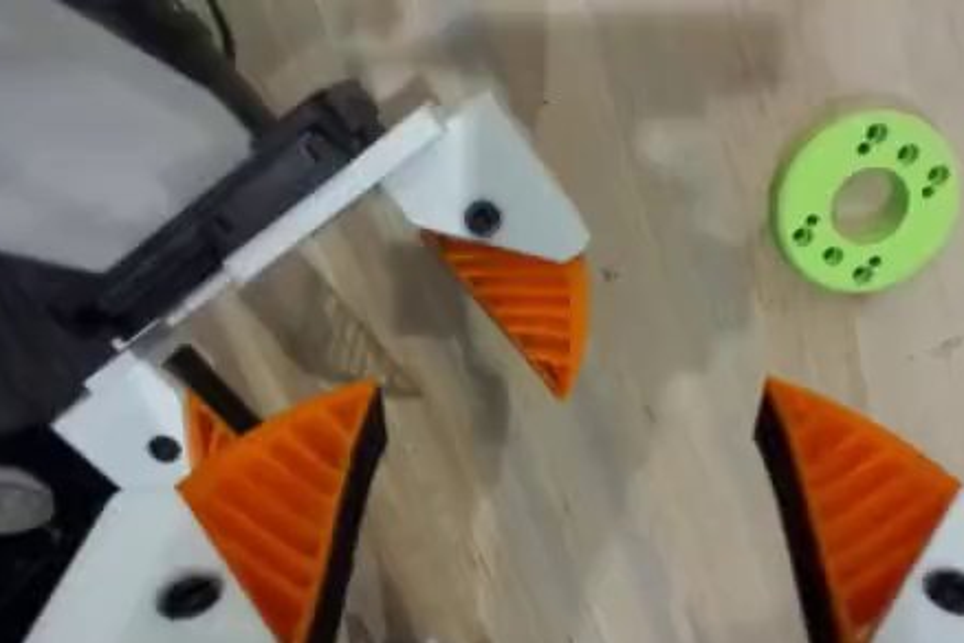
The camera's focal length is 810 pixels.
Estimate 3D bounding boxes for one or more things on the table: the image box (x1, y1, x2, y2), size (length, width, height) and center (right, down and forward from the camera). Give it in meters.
1. green ring: [770, 110, 960, 293]; [0.087, 0.087, 0.021]; [0.189, -0.061, 0.395] m

